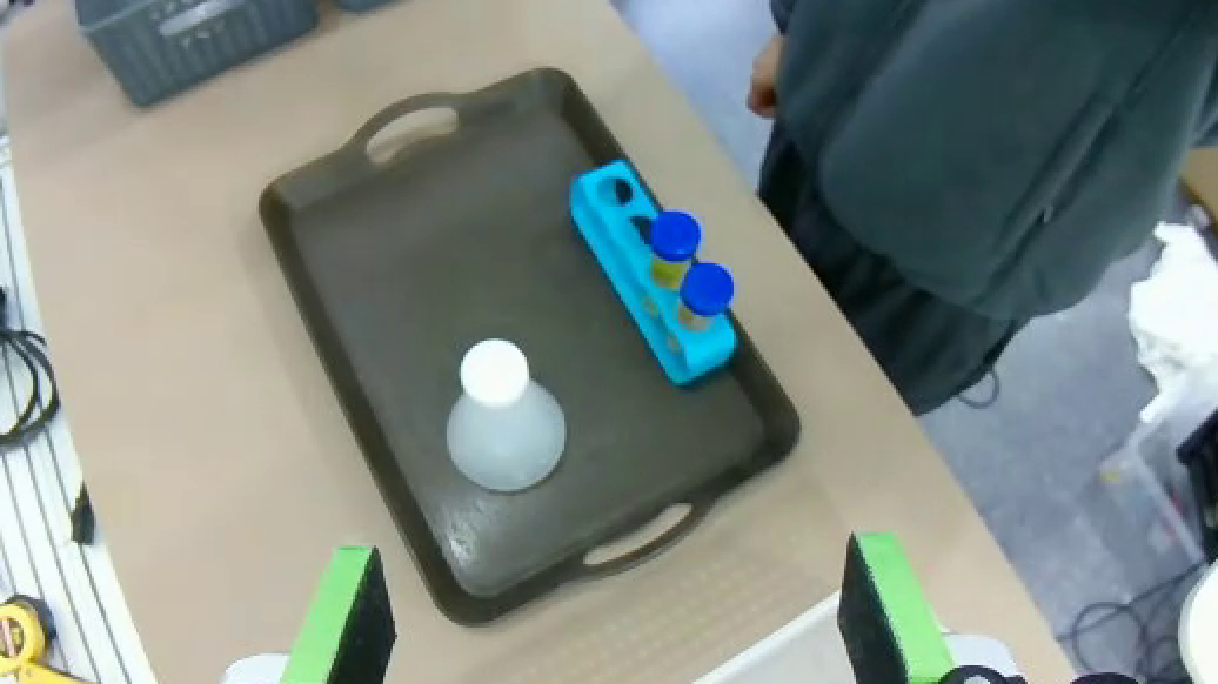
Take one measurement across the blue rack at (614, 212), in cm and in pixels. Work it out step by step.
Actual size ~ 17.5 cm
Edge pixels: (590, 173), (713, 371)
Size in the image = sqrt((713 - 590)**2 + (371 - 173)**2) = 233 px
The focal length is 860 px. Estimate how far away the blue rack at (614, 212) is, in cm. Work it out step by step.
Distance from the camera = focal length * actual size / size in the image = 860 * 17.5 / 233 = 64.6 cm
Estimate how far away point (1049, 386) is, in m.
1.662
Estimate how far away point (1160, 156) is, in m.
0.439
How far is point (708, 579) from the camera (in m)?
0.580
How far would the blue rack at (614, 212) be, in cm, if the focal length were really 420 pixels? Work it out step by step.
Distance from the camera = focal length * actual size / size in the image = 420 * 17.5 / 233 = 31.5 cm
